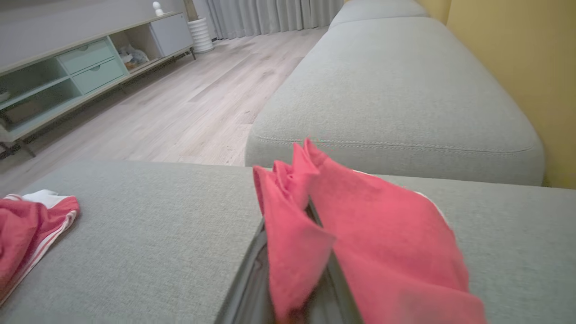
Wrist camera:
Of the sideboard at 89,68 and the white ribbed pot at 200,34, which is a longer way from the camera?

the white ribbed pot

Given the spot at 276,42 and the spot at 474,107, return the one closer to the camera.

the spot at 474,107

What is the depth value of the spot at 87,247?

0.8 ft

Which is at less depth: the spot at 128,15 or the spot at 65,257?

the spot at 65,257

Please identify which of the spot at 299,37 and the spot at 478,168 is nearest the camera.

the spot at 478,168

